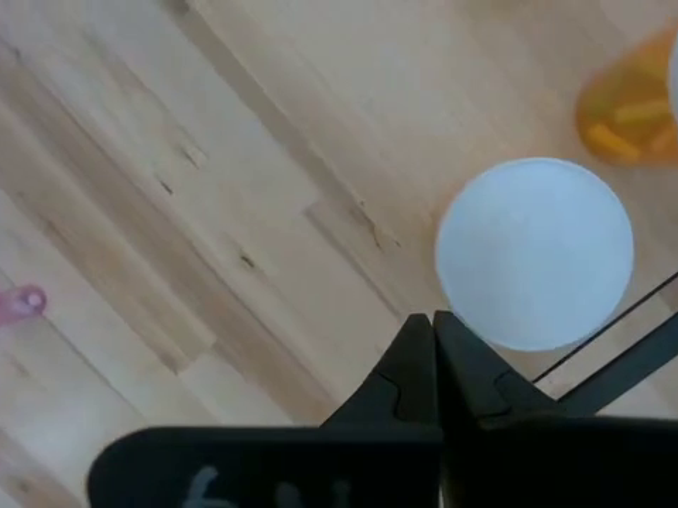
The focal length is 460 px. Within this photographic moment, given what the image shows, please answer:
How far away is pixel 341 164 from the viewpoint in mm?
166

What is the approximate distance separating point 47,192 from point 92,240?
4.6 cm

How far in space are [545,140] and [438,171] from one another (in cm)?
3.9

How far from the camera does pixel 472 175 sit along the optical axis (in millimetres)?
160

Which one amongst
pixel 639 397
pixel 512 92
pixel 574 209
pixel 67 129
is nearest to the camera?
pixel 574 209

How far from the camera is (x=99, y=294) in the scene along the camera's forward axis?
35.1 centimetres

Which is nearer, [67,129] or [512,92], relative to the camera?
[512,92]

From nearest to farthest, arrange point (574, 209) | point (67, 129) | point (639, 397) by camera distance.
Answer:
point (574, 209) → point (639, 397) → point (67, 129)

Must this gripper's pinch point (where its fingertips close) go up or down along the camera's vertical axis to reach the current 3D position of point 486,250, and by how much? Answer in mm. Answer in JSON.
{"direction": "up", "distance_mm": 19}

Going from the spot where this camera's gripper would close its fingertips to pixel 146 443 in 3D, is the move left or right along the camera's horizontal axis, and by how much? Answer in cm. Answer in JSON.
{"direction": "left", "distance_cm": 3.5}

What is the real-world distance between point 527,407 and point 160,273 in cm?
32.0

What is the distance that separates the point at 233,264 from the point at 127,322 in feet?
0.307

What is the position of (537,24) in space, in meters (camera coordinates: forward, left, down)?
(0.150, -0.068, -0.078)

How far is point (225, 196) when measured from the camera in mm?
327

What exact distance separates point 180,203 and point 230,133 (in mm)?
62

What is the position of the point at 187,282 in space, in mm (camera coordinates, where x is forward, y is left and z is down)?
(341, 108, 21)

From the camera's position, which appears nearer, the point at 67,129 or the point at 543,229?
the point at 543,229

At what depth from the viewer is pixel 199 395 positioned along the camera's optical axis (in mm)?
354

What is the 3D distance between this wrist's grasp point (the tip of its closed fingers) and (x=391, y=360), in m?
0.031

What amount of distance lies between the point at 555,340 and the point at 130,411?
350mm

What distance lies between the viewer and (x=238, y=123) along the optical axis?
317mm

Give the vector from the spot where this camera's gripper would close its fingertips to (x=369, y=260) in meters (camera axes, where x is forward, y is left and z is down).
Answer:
(0.212, -0.002, -0.014)

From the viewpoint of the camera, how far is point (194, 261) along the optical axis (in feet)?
1.106

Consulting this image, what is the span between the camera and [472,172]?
160mm

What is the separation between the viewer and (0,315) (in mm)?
323

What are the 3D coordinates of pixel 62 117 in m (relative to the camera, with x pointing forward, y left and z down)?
(0.333, 0.190, -0.094)

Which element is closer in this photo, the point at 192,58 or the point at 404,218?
the point at 404,218
